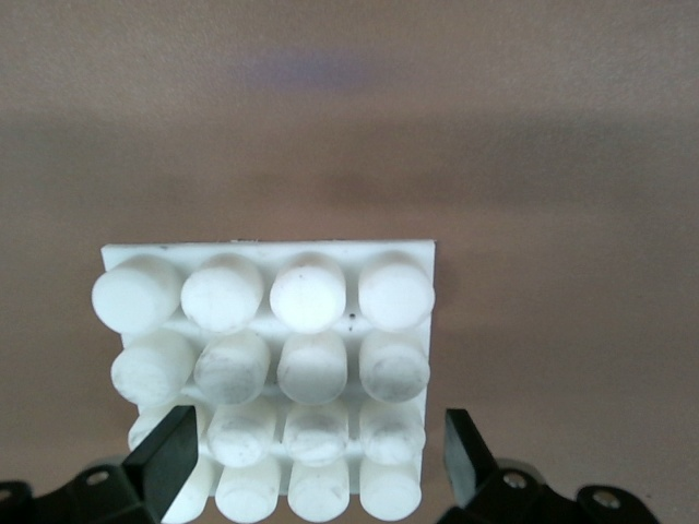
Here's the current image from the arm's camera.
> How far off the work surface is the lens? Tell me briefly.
The camera is at 156 mm.
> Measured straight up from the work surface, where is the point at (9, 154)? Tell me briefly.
It's 0 mm up.
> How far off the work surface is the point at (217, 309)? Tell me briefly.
Its height is 19 mm.
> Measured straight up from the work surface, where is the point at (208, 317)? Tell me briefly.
It's 19 mm up.
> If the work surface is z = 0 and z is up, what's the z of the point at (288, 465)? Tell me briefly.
Its height is 0 mm.
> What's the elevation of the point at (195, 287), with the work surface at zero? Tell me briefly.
It's 19 mm up.
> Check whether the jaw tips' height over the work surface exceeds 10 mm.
yes
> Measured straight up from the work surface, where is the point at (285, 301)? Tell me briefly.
Its height is 19 mm.
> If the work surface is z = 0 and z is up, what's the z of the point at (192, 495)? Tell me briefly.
It's 17 mm up.
